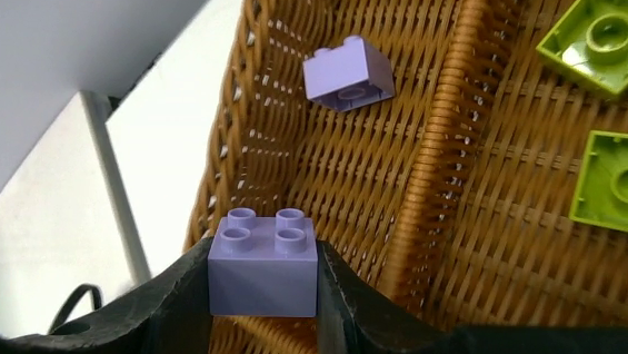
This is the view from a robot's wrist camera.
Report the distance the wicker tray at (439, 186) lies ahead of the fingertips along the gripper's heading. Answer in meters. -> 0.026 meters.
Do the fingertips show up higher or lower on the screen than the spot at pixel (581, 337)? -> Higher.
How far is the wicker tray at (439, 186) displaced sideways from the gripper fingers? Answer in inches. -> 2.6 inches right.
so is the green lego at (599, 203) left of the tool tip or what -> Nope.
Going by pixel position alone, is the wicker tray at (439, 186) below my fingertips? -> Nope.
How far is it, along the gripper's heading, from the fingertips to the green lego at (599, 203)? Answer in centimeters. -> 1.1 centimeters.
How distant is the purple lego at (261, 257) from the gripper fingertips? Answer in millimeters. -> 26 millimeters.
